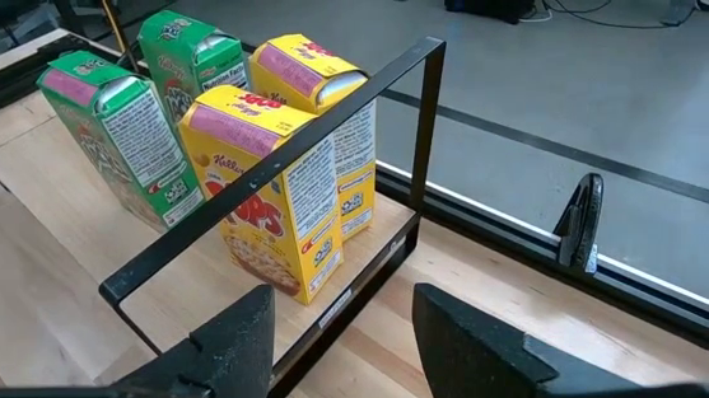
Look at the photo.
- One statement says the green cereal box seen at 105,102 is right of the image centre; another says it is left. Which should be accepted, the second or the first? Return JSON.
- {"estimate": "the second"}
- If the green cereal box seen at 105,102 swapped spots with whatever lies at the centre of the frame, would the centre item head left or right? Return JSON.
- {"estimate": "left"}
